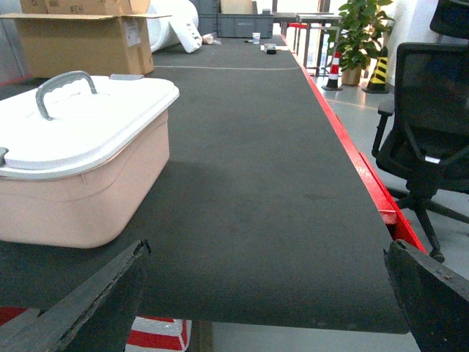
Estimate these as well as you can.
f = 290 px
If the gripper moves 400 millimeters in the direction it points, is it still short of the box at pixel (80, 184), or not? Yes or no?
no
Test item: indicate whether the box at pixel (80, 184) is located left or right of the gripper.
left
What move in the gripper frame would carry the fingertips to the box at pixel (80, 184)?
186 millimeters left, 93 millimeters down, 199 millimeters forward
